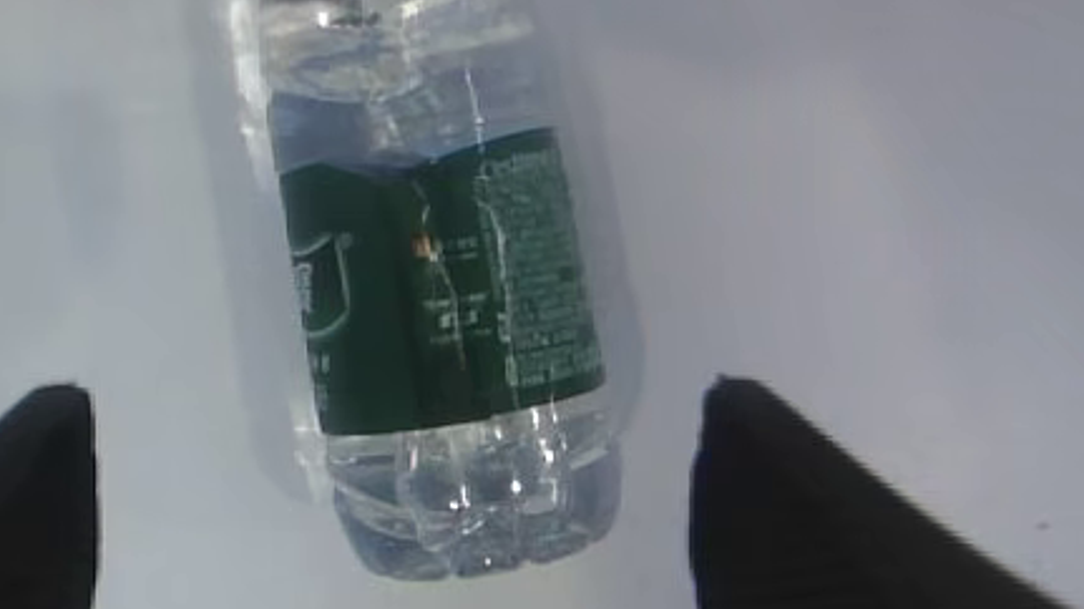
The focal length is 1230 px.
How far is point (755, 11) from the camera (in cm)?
29.6
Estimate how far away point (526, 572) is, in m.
0.287
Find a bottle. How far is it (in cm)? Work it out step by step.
Pixel: (474, 461)
Opposite edges: (276, 161), (548, 111)
Size in pixels = sqrt((548 - 276)**2 + (161 - 111)**2) = 277 px
True size ~ 5.6 cm
Depth = focal length * true size / size in pixels = 1230 * 5.6 / 277 = 24.9 cm
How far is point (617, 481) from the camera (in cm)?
25.1
